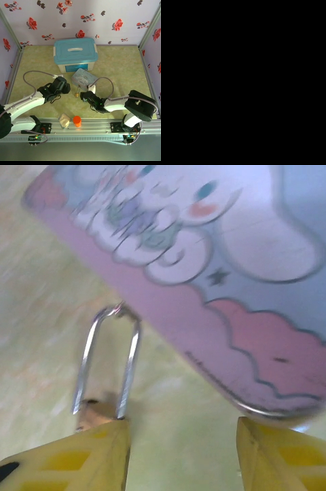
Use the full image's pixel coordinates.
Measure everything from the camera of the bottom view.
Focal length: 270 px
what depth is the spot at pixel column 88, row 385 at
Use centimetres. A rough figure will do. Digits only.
17

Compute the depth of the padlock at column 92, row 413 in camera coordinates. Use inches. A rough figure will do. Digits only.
6

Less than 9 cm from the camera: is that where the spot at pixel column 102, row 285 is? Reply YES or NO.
NO.

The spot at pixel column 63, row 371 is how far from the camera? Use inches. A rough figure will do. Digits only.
7

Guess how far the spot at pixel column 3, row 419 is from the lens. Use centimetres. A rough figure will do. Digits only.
19

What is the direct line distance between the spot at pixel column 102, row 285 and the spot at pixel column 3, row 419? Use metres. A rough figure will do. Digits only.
0.12

